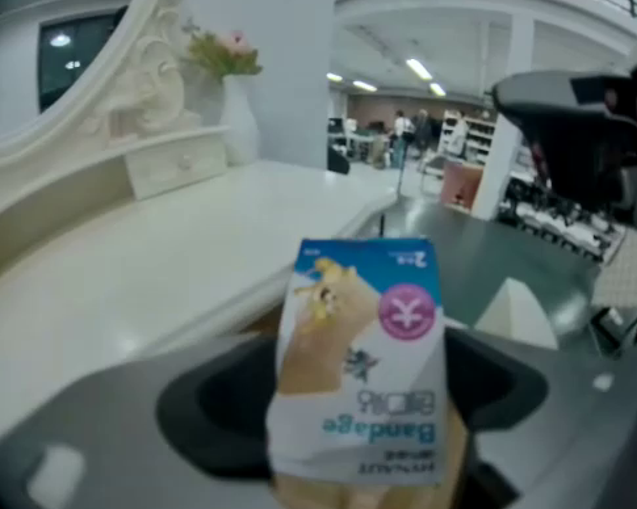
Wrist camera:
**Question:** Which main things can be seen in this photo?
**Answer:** Bandage box, gripper, white dressing table, mirror, vase of flowers, people, shelves

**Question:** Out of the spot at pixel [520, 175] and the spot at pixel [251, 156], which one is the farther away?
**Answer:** The spot at pixel [520, 175]

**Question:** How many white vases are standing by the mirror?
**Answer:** There is one white vase by the mirror.

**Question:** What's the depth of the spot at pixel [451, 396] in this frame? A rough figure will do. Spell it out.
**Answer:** Six centimetres

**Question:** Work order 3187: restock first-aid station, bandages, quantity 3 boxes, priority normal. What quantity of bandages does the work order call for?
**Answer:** The work order calls for 3 boxes of bandages.

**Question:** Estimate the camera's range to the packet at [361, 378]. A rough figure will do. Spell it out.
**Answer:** Eight centimetres

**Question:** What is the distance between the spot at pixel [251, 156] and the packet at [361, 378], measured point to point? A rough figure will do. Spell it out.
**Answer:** Forty-nine centimetres

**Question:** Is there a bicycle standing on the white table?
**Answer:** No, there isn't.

